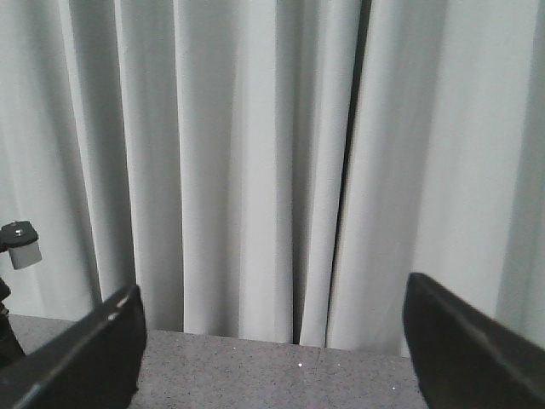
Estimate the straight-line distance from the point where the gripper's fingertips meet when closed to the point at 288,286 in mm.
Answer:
560

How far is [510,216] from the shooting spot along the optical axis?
571 mm

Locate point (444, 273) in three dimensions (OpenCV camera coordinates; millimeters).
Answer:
(264, 119, 639)

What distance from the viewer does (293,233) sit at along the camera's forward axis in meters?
0.665

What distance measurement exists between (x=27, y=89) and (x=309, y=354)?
1.978 ft

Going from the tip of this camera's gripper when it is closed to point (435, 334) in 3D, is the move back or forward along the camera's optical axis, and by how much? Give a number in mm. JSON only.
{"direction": "back", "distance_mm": 22}

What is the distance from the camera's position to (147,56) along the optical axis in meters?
0.641

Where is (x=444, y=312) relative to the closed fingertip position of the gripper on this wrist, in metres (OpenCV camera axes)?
(0.034, -0.007, -0.027)

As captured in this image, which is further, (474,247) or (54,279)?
(54,279)

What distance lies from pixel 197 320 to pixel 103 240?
0.686 feet

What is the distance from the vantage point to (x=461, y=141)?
1.942 feet

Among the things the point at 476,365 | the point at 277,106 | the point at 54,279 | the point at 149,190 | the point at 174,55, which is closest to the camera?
the point at 476,365

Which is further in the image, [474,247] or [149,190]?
[149,190]

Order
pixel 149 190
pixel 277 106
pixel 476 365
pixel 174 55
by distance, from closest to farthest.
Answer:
pixel 476 365 < pixel 277 106 < pixel 174 55 < pixel 149 190

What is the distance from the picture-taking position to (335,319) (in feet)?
2.144

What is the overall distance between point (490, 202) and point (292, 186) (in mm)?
279

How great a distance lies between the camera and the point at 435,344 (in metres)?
0.095

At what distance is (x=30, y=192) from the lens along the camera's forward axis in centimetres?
70.0

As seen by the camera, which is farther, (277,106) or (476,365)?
(277,106)

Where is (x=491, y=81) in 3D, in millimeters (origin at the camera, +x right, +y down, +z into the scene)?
(291, -149, 556)

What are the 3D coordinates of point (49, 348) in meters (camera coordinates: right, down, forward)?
(-0.042, 0.029, 0.081)

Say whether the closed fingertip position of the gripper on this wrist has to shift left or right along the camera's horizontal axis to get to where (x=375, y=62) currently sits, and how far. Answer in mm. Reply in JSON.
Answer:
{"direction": "right", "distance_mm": 139}

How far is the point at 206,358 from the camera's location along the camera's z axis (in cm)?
63.8

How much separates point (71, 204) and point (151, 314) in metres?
0.235

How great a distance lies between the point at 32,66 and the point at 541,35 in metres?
0.719

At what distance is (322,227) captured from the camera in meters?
0.625

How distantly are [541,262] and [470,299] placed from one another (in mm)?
114
